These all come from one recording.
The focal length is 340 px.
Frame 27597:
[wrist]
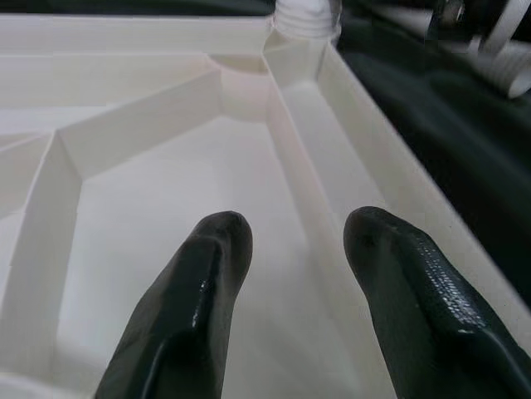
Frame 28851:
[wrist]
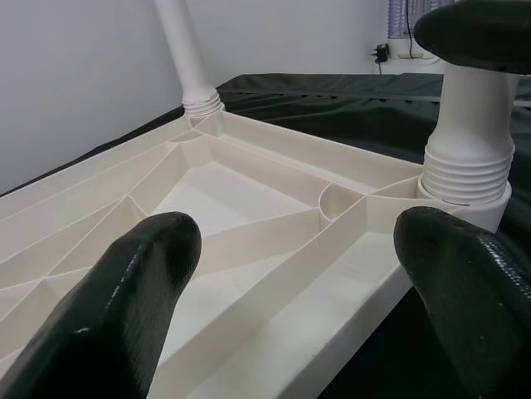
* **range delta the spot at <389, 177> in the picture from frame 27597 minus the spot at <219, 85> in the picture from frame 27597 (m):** -0.048
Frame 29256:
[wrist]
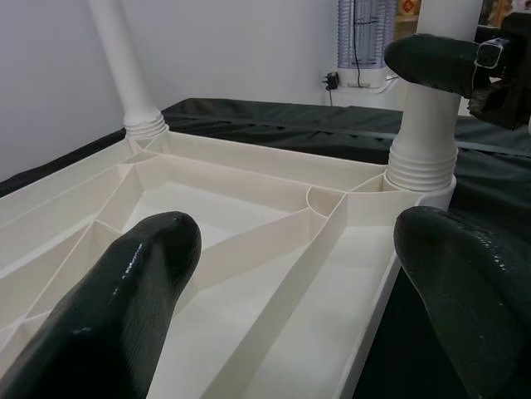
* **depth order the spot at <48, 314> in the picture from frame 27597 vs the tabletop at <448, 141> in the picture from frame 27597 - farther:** tabletop at <448, 141> in the picture from frame 27597
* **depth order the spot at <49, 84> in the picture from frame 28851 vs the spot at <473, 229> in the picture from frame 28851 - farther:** spot at <49, 84> in the picture from frame 28851
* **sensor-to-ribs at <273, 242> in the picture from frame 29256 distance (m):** 0.242
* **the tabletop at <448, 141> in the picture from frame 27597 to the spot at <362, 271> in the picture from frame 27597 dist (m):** 0.170
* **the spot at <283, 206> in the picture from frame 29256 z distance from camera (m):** 0.302
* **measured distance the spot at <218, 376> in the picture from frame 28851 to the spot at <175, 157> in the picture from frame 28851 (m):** 0.272
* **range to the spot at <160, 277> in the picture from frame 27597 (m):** 0.068
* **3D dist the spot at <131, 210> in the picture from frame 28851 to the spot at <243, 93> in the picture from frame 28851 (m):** 0.403
